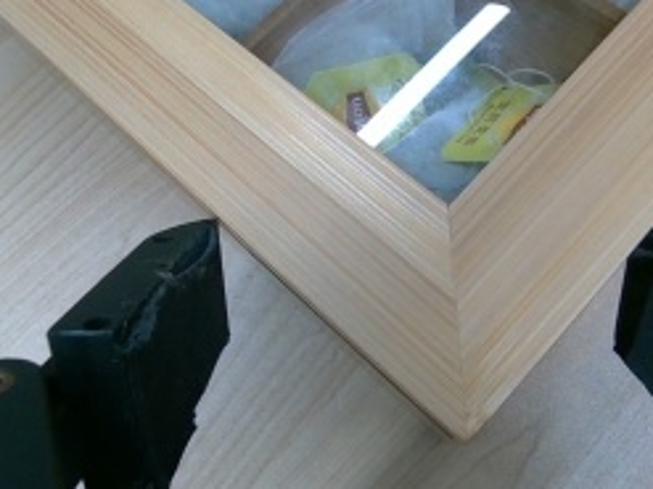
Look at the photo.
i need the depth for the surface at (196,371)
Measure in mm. Roughly 91 millimeters.
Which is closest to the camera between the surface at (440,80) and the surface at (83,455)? The surface at (83,455).
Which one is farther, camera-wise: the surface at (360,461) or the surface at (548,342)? The surface at (360,461).
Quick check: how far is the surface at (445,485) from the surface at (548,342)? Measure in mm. Roughly 78 millimeters.
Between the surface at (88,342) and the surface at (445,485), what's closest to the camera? The surface at (88,342).
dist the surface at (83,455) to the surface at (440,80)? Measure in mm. Roughly 108 millimeters.
